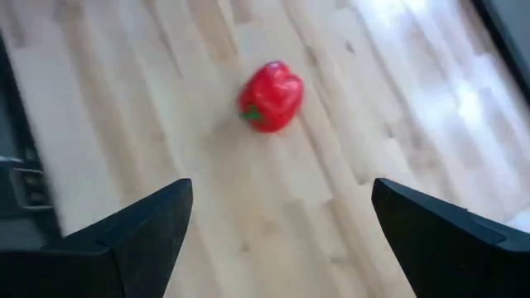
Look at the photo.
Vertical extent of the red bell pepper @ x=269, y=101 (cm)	7.2
